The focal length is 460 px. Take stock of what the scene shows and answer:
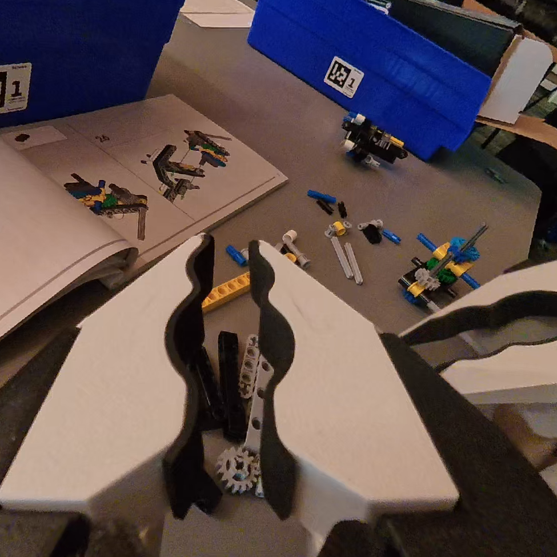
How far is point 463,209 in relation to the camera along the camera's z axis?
493 millimetres

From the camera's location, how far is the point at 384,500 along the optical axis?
0.214ft

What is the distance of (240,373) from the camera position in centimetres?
21.8

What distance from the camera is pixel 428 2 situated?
1.741 ft

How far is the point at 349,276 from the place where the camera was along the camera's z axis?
12.45 inches

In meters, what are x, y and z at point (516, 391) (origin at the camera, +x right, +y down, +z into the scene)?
(0.101, 0.049, 0.207)

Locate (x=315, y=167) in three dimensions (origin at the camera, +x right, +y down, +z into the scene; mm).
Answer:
(30, -98, 417)

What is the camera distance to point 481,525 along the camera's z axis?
64mm

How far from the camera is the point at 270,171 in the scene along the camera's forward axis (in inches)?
14.50

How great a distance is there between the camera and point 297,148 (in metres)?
0.429

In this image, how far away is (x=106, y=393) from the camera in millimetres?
78

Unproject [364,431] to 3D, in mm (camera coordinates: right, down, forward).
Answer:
(13, 25, 75)
